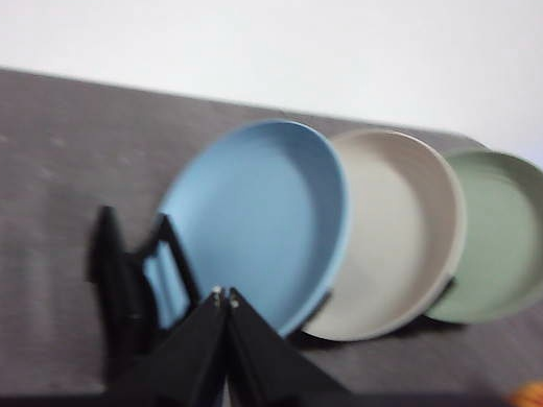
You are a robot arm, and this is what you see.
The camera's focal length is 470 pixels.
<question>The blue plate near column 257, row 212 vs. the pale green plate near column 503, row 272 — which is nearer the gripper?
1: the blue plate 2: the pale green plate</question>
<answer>1: the blue plate</answer>
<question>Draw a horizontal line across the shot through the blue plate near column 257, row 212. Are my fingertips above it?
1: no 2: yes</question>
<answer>1: no</answer>
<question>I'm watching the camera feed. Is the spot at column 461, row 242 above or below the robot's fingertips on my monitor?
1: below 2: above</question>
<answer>2: above</answer>
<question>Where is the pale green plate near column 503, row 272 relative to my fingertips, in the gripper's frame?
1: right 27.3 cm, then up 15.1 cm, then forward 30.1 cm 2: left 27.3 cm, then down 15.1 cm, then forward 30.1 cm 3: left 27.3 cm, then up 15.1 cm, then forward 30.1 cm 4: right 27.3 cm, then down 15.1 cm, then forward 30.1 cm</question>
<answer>4: right 27.3 cm, then down 15.1 cm, then forward 30.1 cm</answer>
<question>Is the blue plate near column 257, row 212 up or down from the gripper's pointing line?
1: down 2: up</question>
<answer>1: down</answer>
